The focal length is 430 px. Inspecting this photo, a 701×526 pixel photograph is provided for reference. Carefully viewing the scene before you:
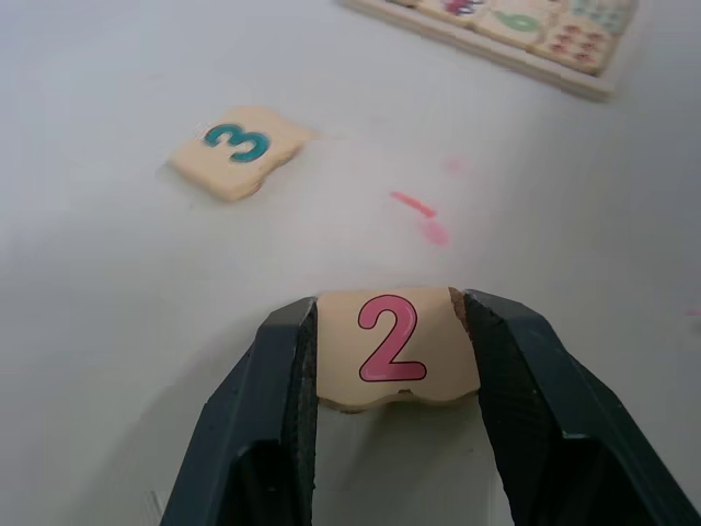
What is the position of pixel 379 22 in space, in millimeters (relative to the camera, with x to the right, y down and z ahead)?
(14, -119, 214)

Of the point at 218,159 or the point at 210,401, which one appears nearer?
the point at 210,401

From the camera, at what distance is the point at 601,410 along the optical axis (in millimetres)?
61

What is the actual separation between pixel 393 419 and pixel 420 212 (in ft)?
0.22

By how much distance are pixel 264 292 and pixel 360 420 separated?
4.3cm

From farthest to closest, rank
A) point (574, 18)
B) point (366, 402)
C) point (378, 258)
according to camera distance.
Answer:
point (574, 18), point (378, 258), point (366, 402)

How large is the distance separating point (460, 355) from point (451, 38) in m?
0.17

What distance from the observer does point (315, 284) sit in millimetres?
122

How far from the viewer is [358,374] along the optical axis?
0.305 feet

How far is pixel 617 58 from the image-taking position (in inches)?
7.94

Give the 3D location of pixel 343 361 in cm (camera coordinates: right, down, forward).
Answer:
(-0.2, 2.2, 9.5)

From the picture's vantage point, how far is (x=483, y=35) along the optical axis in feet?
0.68

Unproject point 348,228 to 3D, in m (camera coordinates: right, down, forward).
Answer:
(-0.001, -0.010, 0.135)

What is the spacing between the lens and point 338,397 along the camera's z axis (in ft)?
0.30

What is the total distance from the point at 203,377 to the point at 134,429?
0.02 metres

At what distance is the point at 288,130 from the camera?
0.15m

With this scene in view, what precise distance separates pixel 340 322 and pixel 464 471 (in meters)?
0.04

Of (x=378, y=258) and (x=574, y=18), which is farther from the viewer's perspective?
(x=574, y=18)

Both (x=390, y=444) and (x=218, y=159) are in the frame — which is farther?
(x=218, y=159)

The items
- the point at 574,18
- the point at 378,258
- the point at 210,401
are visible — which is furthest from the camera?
the point at 574,18

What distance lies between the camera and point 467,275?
0.414 feet

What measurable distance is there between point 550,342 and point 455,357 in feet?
0.09

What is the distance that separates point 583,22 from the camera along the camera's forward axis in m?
0.22
